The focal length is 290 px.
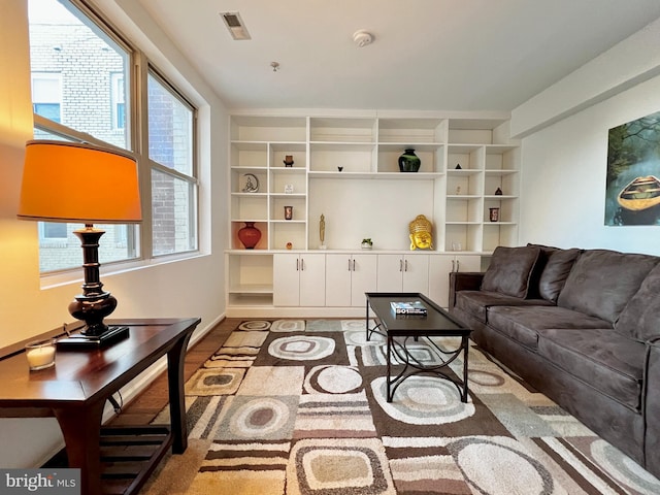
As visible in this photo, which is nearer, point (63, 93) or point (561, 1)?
point (63, 93)

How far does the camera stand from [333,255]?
3.65m

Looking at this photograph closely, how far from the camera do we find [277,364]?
92.4 inches

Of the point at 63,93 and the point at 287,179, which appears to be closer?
the point at 63,93

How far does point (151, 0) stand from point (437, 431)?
3.10m

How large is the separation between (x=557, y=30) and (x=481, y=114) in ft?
5.20

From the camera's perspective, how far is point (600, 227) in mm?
2668

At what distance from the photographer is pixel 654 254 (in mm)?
2234

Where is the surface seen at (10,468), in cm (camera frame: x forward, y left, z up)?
(112, 121, -84)

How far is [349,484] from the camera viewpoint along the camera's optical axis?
124 cm

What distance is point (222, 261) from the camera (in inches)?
141

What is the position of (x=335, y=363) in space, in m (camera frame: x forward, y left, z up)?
(2.37, -0.05, -0.93)

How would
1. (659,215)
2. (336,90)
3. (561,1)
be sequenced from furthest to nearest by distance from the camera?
(336,90) → (659,215) → (561,1)

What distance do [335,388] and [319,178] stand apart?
9.09ft

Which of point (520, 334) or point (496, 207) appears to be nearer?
point (520, 334)

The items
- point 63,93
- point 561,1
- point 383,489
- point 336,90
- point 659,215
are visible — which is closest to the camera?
point 383,489

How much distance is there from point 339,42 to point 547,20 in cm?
143

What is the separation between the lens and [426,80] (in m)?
2.88

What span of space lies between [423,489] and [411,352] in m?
1.37

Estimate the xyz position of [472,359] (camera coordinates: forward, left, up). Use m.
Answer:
(2.45, -1.19, -0.93)

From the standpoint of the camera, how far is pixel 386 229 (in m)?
4.08

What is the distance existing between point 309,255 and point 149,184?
1.91 meters

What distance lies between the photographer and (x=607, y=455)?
4.60 ft
